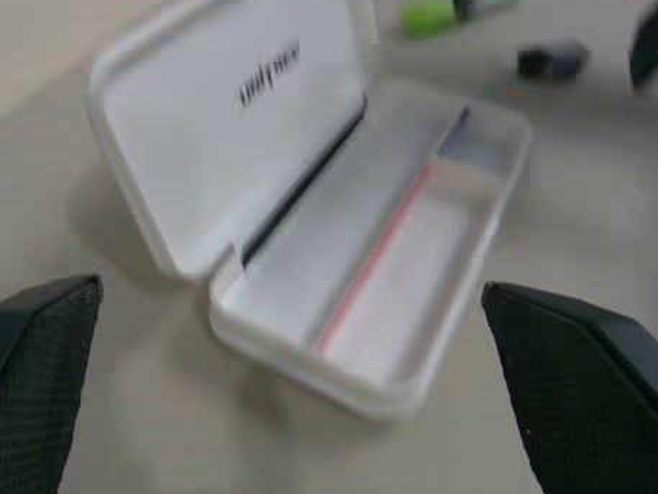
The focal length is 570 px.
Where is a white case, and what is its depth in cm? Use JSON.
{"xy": [337, 229], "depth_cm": 26.3}
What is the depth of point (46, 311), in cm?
7.9
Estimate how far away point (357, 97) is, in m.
0.310
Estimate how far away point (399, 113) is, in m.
0.321
